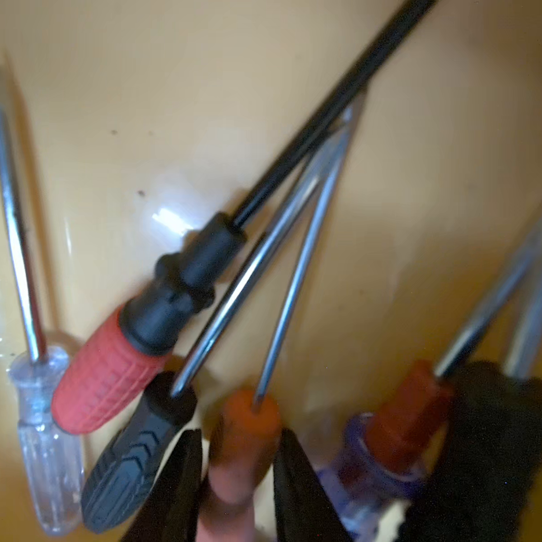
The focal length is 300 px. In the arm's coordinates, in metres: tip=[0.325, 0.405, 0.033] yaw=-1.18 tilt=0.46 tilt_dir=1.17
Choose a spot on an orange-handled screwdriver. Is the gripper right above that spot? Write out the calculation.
Orange-handled screwdriver: at (244, 423)
Going straight down, the gripper lands at: (229, 445)
Offset right in the picture: about 0.007 m
Offset up in the picture: about 0.012 m
Picture right, in the arm's axes = (cos(yaw), sin(yaw)) = (cos(-1.18), sin(-1.18)) = (0.381, -0.925)
Picture up, in the arm's axes = (-sin(yaw), cos(yaw)) = (0.925, 0.381)
Move = offset right * picture right + offset up * picture up = 0.007 * (0.381, -0.925) + 0.012 * (0.925, 0.381) = (0.014, -0.002) m
Goal = tip + move = (0.325, 0.405) + (0.014, -0.002) = (0.339, 0.403) m
Distance to move = sqrt(0.014^2 + (-0.002)^2) = 0.014 m
Lined up (within 0.02 m)? 0.014 < 0.02, so yes
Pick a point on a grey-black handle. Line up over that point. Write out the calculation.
Grey-black handle: at (133, 461)
Going straight down, the gripper lands at: (229, 445)
Offset right in the picture: about -0.023 m
Offset up in the picture: about 0.000 m
Picture right, in the arm's axes = (cos(yaw), sin(yaw)) = (cos(-1.18), sin(-1.18)) = (0.381, -0.925)
Picture up, in the arm's axes = (-sin(yaw), cos(yaw)) = (0.925, 0.381)
Move = offset right * picture right + offset up * picture up = -0.023 * (0.381, -0.925) + 0.000 * (0.925, 0.381) = (-0.009, 0.021) m
Goal = tip + move = (0.325, 0.405) + (-0.009, 0.021) = (0.316, 0.426) m
Distance to move = sqrt((-0.009)^2 + 0.021^2) = 0.023 m
Lined up before moving (within 0.02 m)? 0.023 >= 0.02, so no
